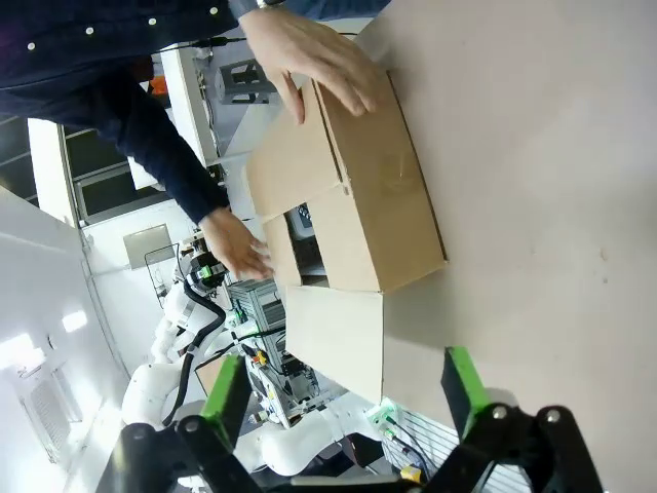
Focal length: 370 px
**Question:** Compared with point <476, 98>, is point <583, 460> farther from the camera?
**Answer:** No.

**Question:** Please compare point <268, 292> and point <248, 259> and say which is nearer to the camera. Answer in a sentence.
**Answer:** It looks like point <248, 259> is nearer.

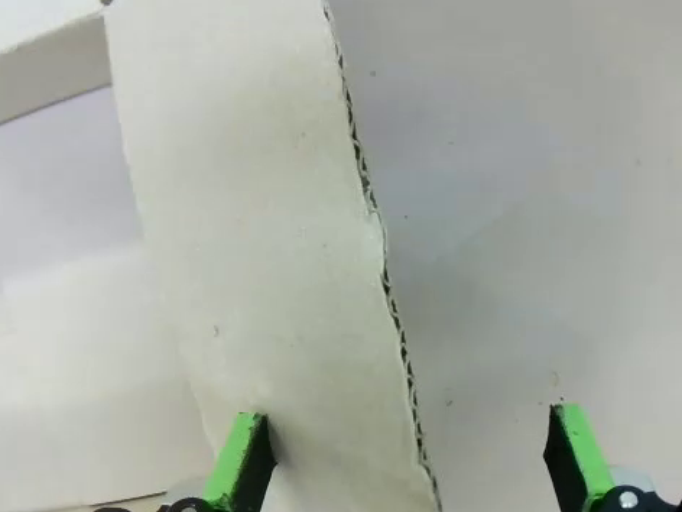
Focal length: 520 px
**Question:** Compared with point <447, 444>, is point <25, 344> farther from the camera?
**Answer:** No.

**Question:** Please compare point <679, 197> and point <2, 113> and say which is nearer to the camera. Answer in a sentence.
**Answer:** It looks like point <2, 113> is nearer.

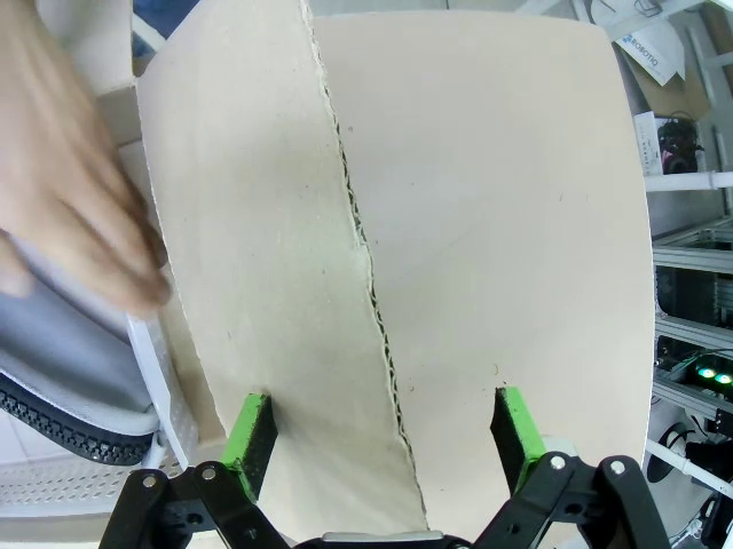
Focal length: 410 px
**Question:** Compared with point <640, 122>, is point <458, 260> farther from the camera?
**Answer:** No.

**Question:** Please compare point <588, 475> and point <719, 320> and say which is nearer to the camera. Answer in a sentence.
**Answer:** It looks like point <588, 475> is nearer.

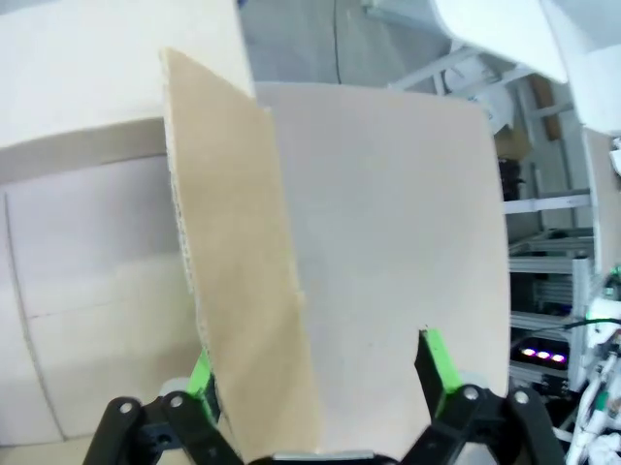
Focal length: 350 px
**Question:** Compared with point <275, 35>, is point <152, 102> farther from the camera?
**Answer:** No.

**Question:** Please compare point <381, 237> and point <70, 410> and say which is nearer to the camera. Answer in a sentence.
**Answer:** It looks like point <70, 410> is nearer.

